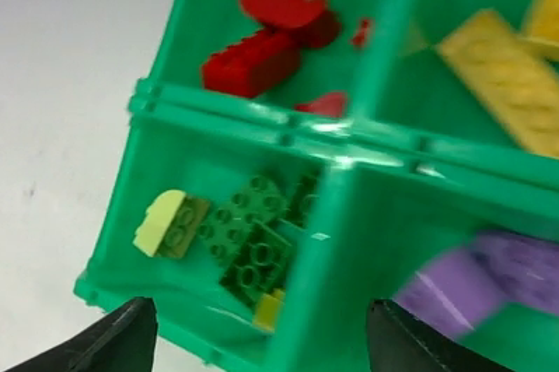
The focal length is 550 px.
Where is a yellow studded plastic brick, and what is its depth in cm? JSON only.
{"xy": [517, 87], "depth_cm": 27.7}
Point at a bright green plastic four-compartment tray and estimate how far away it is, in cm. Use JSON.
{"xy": [423, 172], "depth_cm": 23.0}
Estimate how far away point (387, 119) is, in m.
0.254
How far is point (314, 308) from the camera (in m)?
0.246
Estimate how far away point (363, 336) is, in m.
0.312
